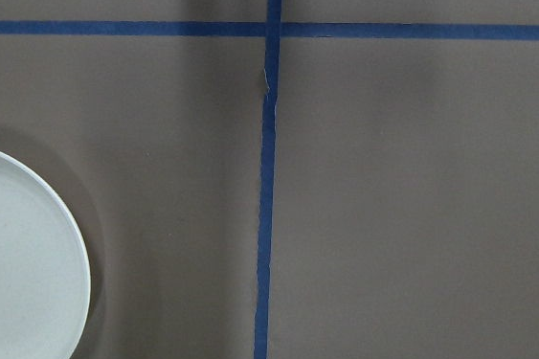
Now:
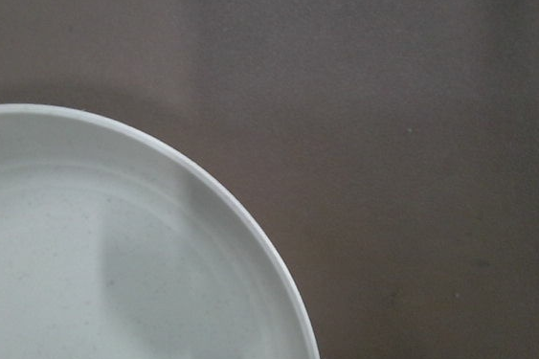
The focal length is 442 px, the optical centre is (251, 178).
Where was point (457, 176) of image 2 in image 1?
[170, 177]
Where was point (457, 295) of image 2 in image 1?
[170, 234]
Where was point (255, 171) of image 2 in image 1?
[75, 172]
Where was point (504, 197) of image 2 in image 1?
[191, 188]
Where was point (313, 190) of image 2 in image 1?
[103, 182]
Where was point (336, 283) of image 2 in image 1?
[114, 228]
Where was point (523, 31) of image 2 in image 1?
[200, 108]
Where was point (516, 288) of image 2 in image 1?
[197, 232]
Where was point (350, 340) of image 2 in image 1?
[121, 255]
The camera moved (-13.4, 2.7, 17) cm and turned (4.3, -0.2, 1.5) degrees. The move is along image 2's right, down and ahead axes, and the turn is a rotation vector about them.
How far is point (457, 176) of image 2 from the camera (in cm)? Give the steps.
In image 1: (170, 177)
Lens distortion: small
Corrected for the turn = (170, 177) rotated by (-4.3, 0.2, -1.5) degrees = (172, 212)
Shift in x = 172 - 457 = -285 px
Pixels from centre = 172 - 251 = -79 px
Depth = (focal length × move right - pixels from centre × move ahead) / shift = (442 × (-13.4) - (-79) × 17) / (-285) = (-5922.8 - (-1343)) / (-285) = -4579.8 / (-285) = 16.1 cm
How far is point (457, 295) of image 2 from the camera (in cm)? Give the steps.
In image 1: (170, 234)
Lens distortion: small
Corrected for the turn = (170, 234) rotated by (-4.3, 0.2, -1.5) degrees = (173, 270)
Shift in x = 173 - 457 = -284 px
Pixels from centre = 173 - 251 = -78 px
Depth = (focal length × move right - pixels from centre × move ahead) / shift = (442 × (-13.4) - (-78) × 17) / (-284) = (-5922.8 - (-1326)) / (-284) = -4596.8 / (-284) = 16.2 cm
